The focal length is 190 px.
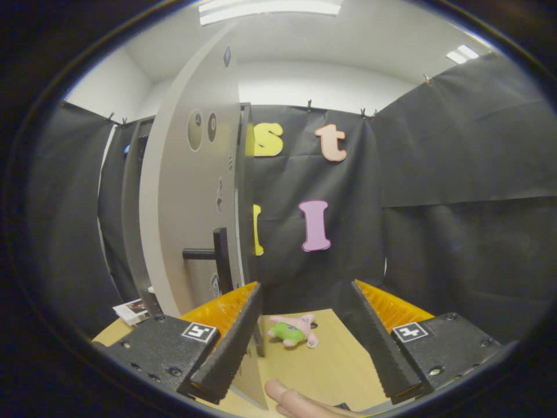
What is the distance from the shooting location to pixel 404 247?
818mm

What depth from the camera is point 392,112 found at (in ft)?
2.675

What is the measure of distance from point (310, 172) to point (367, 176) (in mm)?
347

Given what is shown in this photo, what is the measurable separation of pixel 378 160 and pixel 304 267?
2.831 ft

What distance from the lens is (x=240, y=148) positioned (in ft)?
1.520

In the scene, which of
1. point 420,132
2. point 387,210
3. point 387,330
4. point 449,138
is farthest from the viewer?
point 387,210

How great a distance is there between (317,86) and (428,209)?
4.236ft

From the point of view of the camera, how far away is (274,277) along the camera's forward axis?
3.114 feet

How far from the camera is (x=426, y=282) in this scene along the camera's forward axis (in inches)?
24.98

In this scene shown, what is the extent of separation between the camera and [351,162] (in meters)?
0.995

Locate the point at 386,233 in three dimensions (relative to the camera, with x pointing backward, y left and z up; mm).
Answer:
(-957, -630, -164)

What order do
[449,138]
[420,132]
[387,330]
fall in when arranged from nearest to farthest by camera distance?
[387,330]
[449,138]
[420,132]

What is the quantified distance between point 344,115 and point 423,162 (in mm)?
629

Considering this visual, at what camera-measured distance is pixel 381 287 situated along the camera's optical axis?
959 mm

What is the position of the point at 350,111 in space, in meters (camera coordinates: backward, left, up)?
(-1.110, -0.498, 0.821)

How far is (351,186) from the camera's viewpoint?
3.316ft

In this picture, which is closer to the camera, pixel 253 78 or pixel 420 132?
pixel 420 132

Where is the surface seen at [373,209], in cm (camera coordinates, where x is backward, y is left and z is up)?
(-98.5, -55.0, -0.5)

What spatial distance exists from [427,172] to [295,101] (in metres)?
1.027

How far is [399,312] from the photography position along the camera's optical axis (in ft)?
0.262

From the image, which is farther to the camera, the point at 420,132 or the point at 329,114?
the point at 329,114

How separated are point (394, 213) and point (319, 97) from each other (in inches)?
42.60

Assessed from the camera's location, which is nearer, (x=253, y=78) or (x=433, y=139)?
(x=433, y=139)
